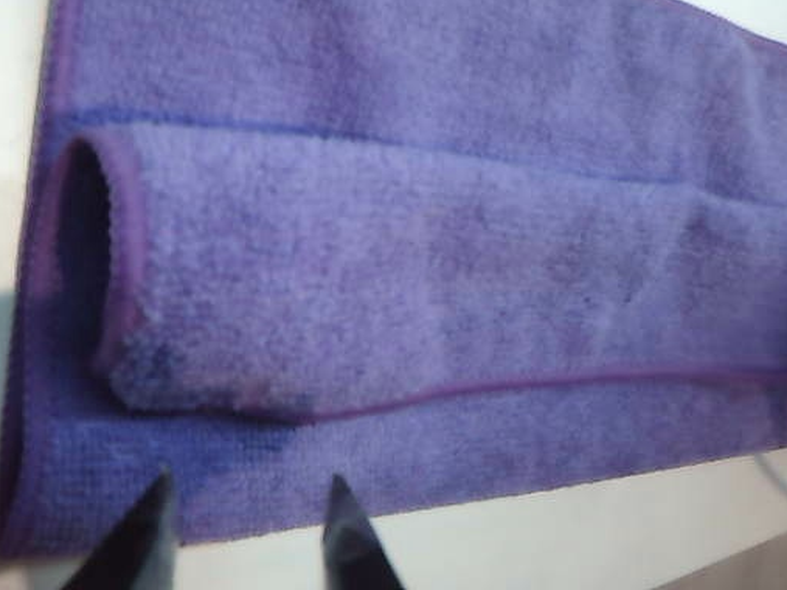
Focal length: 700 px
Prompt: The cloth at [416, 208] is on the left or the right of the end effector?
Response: right

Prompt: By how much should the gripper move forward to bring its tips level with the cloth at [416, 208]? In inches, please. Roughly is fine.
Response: 3 inches

